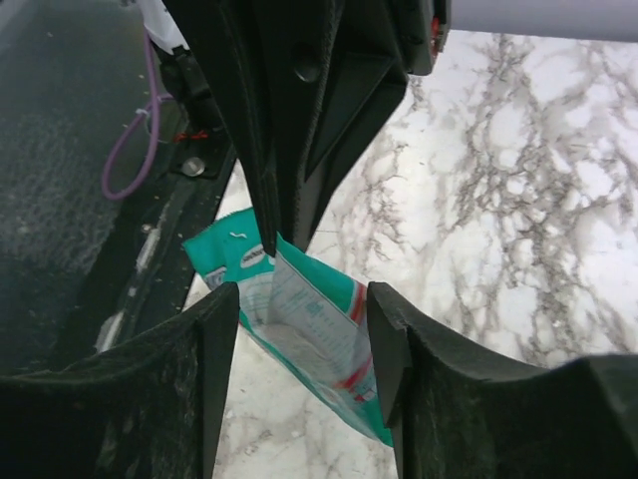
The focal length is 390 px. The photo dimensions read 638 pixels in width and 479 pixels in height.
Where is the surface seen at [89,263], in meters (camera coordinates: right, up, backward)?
(-0.279, -0.027, -0.469)

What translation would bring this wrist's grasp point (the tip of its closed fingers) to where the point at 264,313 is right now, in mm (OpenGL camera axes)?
(-16, -11, -11)

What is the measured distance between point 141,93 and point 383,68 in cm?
57.9

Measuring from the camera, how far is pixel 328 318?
14.5cm

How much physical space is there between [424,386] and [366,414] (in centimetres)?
8.2

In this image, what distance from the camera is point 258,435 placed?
1.234ft

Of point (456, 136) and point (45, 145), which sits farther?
point (45, 145)

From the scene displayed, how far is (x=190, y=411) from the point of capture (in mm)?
93

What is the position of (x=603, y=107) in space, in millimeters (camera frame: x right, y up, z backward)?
(388, 184, -533)

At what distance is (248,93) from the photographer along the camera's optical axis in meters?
0.106

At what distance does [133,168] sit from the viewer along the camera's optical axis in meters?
0.530

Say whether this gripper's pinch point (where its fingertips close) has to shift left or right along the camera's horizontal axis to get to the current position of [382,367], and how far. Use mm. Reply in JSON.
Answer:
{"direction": "right", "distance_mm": 26}

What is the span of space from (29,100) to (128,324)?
0.428m

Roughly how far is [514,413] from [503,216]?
463mm

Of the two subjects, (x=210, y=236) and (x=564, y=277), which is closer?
(x=210, y=236)

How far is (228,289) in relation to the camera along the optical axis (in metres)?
0.134

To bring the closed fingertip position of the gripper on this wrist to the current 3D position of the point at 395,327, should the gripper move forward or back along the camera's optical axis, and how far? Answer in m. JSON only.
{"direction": "back", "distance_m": 0.049}

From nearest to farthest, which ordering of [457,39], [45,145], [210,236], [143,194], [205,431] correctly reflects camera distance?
[205,431]
[210,236]
[143,194]
[45,145]
[457,39]

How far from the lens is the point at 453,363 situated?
72 mm

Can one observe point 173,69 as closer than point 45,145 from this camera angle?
Yes

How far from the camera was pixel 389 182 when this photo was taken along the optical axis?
0.498 m

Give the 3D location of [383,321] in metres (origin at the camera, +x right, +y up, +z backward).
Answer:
(0.019, -0.024, -0.118)

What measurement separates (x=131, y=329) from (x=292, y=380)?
18.9cm

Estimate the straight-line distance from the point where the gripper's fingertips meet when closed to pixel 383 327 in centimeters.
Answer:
4.0

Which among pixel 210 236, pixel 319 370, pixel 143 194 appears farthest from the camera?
pixel 143 194

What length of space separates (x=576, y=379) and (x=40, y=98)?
0.767m

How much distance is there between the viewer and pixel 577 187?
1.569 feet
